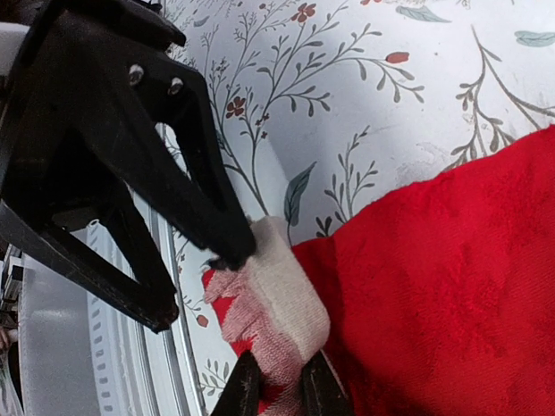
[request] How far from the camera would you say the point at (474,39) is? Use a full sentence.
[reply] The depth of the point at (474,39) is 9.9 centimeters.
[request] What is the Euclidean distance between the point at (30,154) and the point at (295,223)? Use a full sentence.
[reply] From the point at (30,154) to the point at (295,223) it is 10.4 centimeters.
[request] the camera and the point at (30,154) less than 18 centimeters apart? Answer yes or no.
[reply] Yes.
